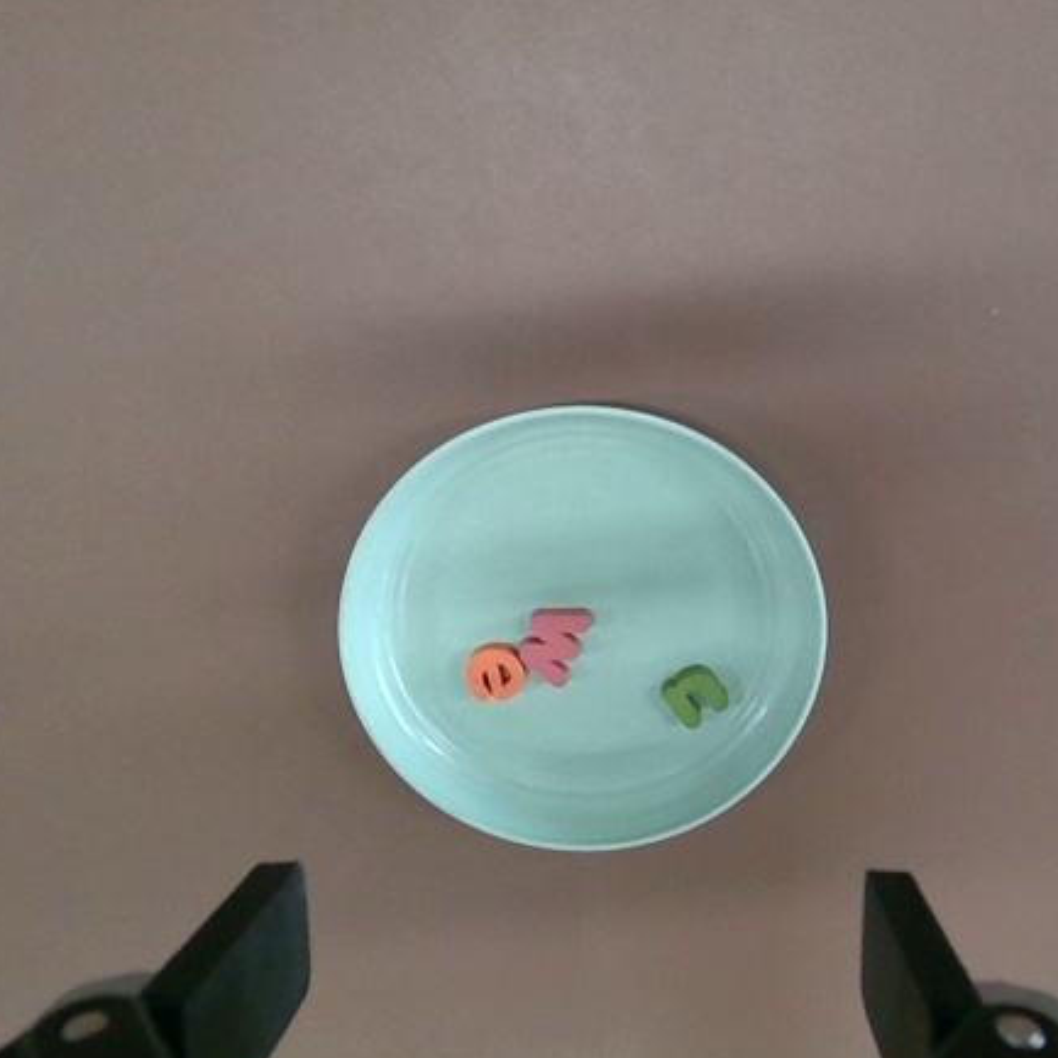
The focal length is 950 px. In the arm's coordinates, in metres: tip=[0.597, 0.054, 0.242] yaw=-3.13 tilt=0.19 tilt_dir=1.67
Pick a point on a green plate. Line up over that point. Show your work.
Green plate: pixel (433, 736)
Spot straight below the gripper: (613, 517)
Offset right in the image: about -0.080 m
Offset up in the image: about -0.097 m
Image right, in the arm's axes = (cos(yaw), sin(yaw)) = (cos(-3.13), sin(-3.13)) = (-1.000, -0.012)
Image up, in the arm's axes = (-sin(yaw), cos(yaw)) = (0.012, -1.000)
Move = offset right * image right + offset up * image up = -0.080 * (-1.000, -0.012) + (-0.097) * (0.012, -1.000) = (0.079, 0.098) m
Target = tip + move = (0.597, 0.054) + (0.079, 0.098) = (0.676, 0.152) m
Length of the move = sqrt(0.079^2 + 0.098^2) = 0.126 m
Lined up already (within 0.02 m)? 0.126 >= 0.02, so no
